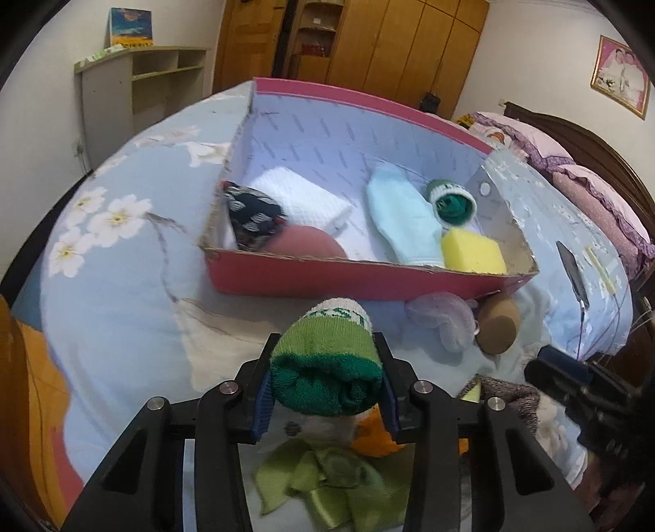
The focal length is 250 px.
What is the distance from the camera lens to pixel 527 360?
0.588ft

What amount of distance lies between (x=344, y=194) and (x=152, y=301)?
189 millimetres

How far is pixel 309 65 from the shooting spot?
2109 millimetres

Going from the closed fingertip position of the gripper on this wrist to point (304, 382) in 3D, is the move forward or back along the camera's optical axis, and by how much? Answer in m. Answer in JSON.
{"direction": "back", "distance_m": 0.044}

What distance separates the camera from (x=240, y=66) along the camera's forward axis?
2161mm

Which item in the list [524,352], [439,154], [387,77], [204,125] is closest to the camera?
[524,352]

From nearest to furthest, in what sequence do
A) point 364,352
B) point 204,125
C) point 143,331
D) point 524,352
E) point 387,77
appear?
point 364,352, point 143,331, point 524,352, point 204,125, point 387,77

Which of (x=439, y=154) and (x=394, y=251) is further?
(x=439, y=154)

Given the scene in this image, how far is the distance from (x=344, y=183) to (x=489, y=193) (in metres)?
0.18

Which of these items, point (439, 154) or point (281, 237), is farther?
point (439, 154)

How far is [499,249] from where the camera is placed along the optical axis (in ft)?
0.71

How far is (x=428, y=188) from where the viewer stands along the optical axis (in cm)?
25.8

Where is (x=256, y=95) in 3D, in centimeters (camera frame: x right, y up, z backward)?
(-6.5, 16.3, -18.0)

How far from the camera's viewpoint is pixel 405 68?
6.640 ft

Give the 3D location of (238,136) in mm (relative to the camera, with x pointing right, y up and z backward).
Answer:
(-72, 111, -171)

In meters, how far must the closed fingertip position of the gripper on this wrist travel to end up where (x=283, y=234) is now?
0.07

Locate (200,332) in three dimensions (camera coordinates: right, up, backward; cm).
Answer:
(-7.5, -3.4, -13.3)

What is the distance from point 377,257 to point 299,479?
6.54 inches

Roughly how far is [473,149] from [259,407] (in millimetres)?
317

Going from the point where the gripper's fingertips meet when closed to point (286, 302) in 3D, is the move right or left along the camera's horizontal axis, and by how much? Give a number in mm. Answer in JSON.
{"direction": "left", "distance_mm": 27}

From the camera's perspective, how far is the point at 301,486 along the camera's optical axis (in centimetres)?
9.4

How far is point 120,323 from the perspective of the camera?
4.63 inches

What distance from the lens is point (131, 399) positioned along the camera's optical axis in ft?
0.32

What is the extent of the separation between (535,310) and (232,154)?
0.32m

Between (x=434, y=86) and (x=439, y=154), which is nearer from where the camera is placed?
(x=439, y=154)

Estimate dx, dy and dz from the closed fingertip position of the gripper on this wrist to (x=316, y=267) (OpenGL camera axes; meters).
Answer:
(-0.006, 0.039, -0.004)

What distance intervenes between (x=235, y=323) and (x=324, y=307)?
63 millimetres
